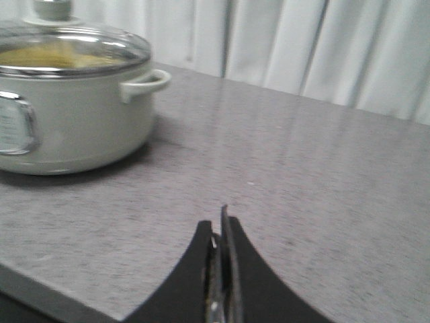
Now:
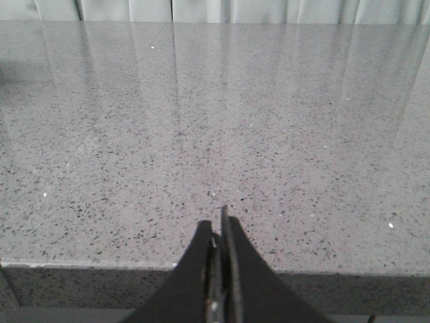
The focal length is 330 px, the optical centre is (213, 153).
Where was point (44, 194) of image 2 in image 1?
hidden
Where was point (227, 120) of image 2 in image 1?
[334, 239]
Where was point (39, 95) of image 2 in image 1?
[186, 164]
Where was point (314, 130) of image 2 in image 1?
[414, 279]
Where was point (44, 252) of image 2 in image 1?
out of view
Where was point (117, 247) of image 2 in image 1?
out of view
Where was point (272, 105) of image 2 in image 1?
[380, 233]
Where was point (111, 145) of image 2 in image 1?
hidden
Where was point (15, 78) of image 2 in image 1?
[169, 138]
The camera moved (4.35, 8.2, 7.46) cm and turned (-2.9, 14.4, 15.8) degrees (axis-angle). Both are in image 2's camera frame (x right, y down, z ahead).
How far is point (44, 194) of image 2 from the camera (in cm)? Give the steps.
Match in image 1: hidden, so can't triangulate
Depth ≈ 23.0 cm
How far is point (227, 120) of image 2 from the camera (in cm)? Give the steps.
Match in image 1: (334, 239)
Lens distortion: small
Corrected for the turn = (334, 239) rotated by (2.9, -14.4, -15.8) degrees = (261, 194)
Parallax in y = 194 − 120 = 74 px
Pixels from centre = 194 − 153 = 41 px
Depth = (focal length × move down − pixels from centre × move ahead) ÷ parallax = (330 × 8.2 − 41 × 7.46) ÷ 74 = (2706 − 305.86) ÷ 74 = 2400.14 ÷ 74 = 32.4 cm
